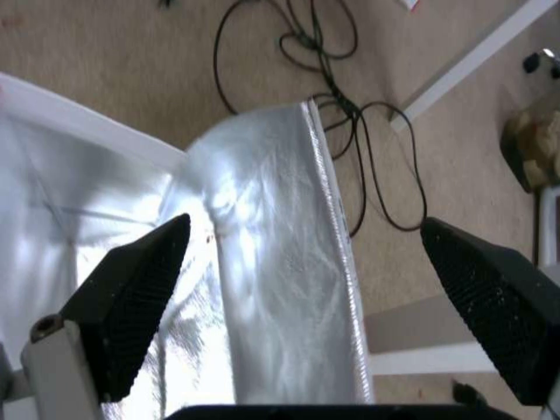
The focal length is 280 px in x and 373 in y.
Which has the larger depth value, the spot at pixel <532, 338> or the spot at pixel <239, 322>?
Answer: the spot at pixel <239, 322>
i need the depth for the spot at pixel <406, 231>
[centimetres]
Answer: 67.4 centimeters
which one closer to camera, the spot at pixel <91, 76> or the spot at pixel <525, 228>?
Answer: the spot at pixel <91, 76>
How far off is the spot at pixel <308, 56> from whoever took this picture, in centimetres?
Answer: 69.0 centimeters
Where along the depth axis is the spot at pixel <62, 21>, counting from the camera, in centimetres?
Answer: 44.4 centimeters
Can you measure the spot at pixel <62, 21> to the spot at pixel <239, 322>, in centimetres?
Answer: 45.2 centimeters
